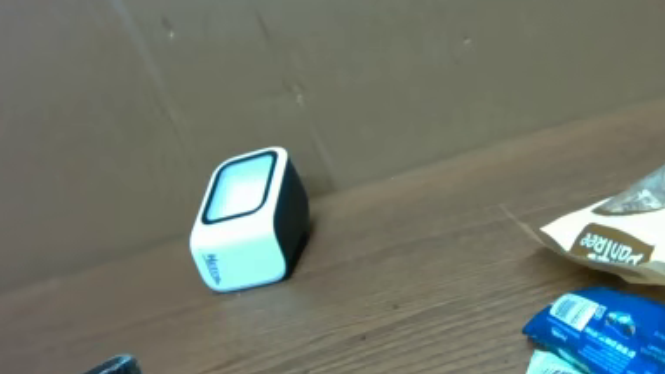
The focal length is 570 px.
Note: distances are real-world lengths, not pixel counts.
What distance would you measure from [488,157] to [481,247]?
0.17 metres

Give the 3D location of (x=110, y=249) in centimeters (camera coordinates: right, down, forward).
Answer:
(-28.0, 8.1, 77.6)

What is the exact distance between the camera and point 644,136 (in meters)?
0.49

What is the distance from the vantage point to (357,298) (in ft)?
1.50

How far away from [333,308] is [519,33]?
339mm

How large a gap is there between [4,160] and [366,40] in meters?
0.47

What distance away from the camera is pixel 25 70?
686 mm

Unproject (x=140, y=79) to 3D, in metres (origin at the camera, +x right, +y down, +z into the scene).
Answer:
(-0.210, -0.121, 0.665)

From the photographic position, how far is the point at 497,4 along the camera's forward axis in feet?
1.83

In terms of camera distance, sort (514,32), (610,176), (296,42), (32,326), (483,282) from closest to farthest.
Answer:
(483,282) < (610,176) < (514,32) < (296,42) < (32,326)

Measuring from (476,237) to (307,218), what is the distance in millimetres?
203

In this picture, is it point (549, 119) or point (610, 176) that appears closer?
point (610, 176)

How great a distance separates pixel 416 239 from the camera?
500 mm

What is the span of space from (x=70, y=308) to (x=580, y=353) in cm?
58.0

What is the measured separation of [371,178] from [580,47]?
0.893 ft

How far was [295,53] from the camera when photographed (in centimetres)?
61.9

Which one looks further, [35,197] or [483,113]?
[35,197]

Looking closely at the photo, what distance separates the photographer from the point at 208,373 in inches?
17.97

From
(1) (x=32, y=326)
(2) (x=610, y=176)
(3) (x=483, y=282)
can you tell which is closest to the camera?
(3) (x=483, y=282)

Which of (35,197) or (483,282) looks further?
(35,197)

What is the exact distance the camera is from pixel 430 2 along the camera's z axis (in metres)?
0.57

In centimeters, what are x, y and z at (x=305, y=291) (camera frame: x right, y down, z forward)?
(-2.1, 9.1, 50.0)

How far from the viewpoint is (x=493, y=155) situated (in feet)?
1.93
